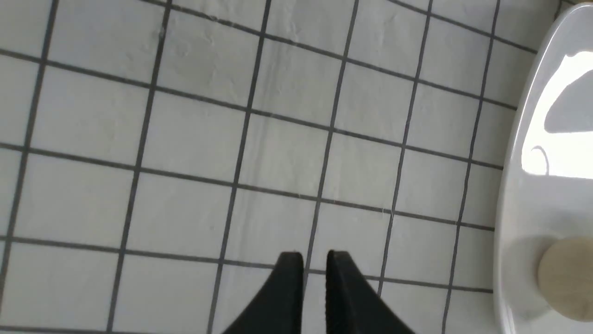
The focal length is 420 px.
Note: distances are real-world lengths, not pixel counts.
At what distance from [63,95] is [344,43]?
0.473 feet

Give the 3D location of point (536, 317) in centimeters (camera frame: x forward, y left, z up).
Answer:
(26.5, -15.0, -9.2)

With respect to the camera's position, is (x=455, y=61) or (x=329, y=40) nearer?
(x=329, y=40)

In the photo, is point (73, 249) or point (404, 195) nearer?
point (73, 249)

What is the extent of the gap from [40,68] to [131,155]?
0.054 m

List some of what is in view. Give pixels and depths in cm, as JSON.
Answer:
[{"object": "plate", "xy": [524, 209], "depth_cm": 26.3}]

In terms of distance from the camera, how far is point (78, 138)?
0.195 meters

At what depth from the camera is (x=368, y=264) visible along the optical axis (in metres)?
0.244

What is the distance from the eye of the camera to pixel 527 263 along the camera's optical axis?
0.869 feet

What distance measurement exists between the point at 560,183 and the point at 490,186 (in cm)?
4.6

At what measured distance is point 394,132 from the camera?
246mm

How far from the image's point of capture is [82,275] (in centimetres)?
19.8

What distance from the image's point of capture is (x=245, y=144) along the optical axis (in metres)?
0.219

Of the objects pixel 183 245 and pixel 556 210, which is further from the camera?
pixel 556 210

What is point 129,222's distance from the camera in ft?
0.666

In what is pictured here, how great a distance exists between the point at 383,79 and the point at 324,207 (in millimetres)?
82

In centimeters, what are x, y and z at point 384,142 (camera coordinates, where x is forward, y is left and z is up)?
(24.4, -5.0, 1.7)

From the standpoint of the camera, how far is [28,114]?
0.189m
